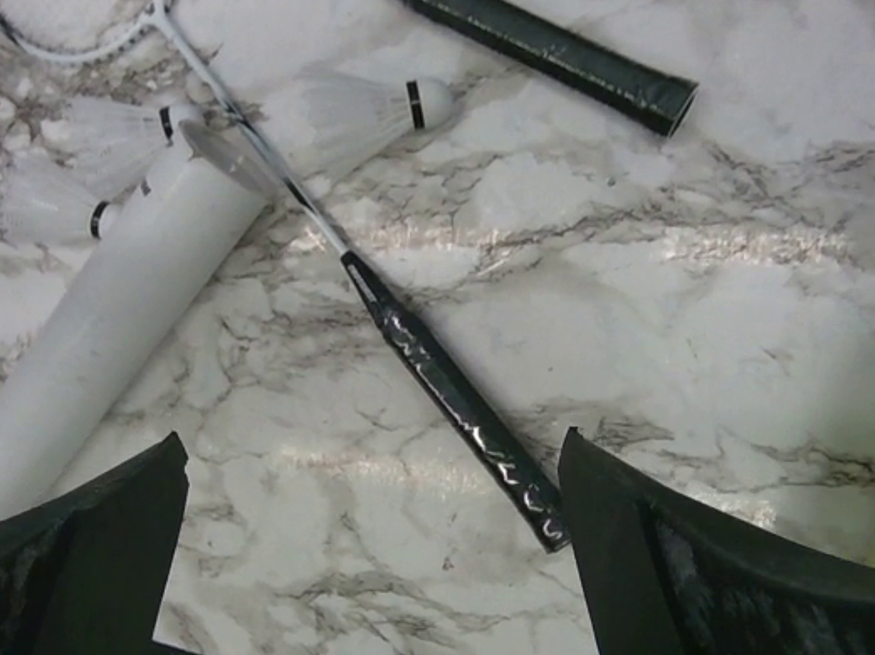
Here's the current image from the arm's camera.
(1) how much further forward from the gripper tips to the white tube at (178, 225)
Tell me briefly.
Solution: Around 221 millimetres forward.
(2) Could you estimate how far the white shuttlecock at (47, 209) is from the camera? Tell me briefly.
Solution: Looks like 470 millimetres.
(3) Looking at the gripper, is the white tube off to its left or its right? Tell me briefly.
Solution: Confirmed: left.
(4) Lateral offset, tool tip to the white shuttlecock at (47, 209)? Tell me briefly.
Solution: Should be 242 millimetres to the left.
